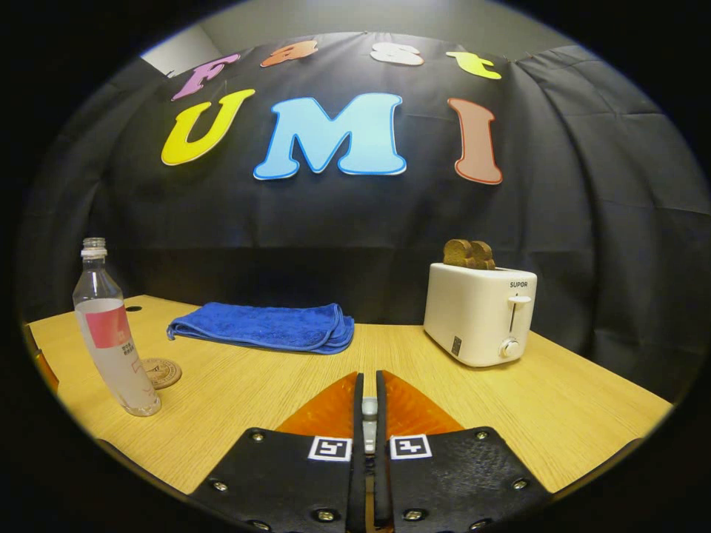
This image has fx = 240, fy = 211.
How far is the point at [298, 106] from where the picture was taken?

Approximately 49.2 cm.

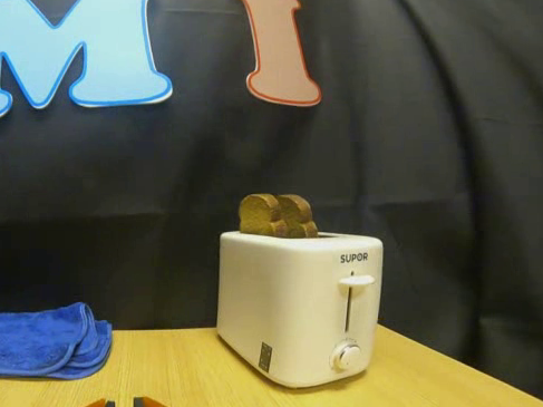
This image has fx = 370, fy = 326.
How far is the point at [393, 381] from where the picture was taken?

Approximately 33.7 cm.

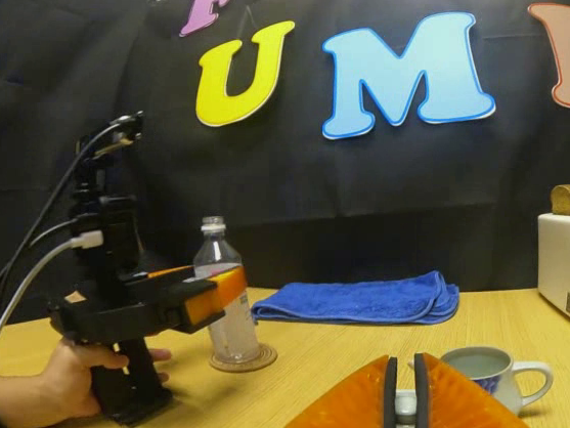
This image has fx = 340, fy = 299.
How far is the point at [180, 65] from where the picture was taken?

Approximately 93.8 cm.

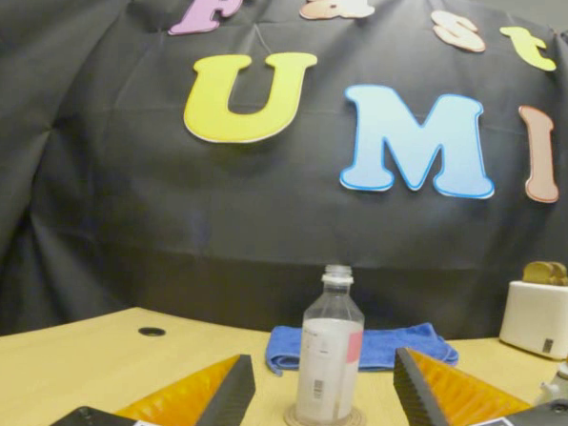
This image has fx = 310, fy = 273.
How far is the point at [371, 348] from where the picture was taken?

Approximately 52.7 cm.

